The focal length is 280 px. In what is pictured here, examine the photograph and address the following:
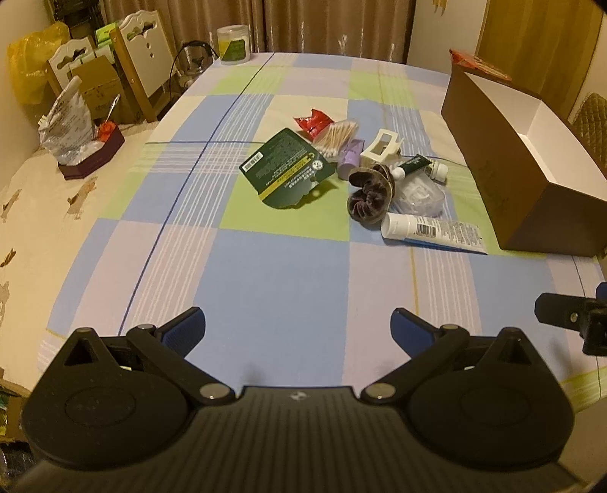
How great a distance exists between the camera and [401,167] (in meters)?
0.311

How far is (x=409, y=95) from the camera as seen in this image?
1.702ft

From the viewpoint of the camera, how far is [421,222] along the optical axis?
281mm

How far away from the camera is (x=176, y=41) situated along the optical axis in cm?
127.0

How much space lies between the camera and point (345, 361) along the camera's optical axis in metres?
0.226

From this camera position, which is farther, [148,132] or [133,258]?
[148,132]

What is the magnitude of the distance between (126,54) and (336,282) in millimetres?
1148

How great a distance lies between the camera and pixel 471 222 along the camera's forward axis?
0.316 metres

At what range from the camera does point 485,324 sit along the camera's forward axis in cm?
23.6

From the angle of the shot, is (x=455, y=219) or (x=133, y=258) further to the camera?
(x=455, y=219)

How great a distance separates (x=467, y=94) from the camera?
35.6 cm

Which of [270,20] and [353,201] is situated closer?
[353,201]

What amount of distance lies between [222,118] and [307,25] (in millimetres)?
1262

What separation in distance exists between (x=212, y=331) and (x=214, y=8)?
168.1 centimetres

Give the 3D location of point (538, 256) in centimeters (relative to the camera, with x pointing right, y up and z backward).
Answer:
(32.6, -2.1, -28.1)

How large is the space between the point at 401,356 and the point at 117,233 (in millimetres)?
351

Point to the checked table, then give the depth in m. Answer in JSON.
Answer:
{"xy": [265, 273], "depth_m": 0.277}

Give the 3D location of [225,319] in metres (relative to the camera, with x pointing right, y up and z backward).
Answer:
(-0.067, -0.072, -0.248)
